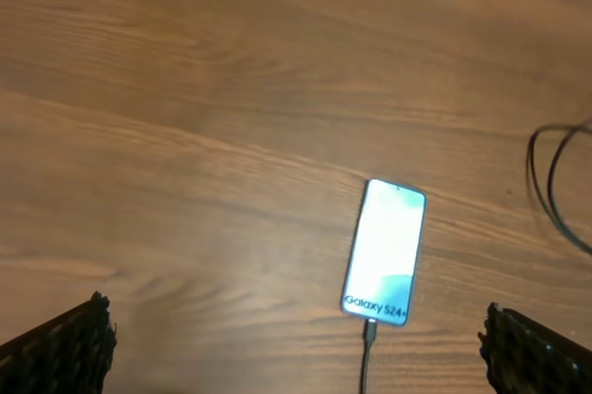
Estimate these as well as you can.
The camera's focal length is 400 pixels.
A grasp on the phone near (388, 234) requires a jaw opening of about 7.5 cm.
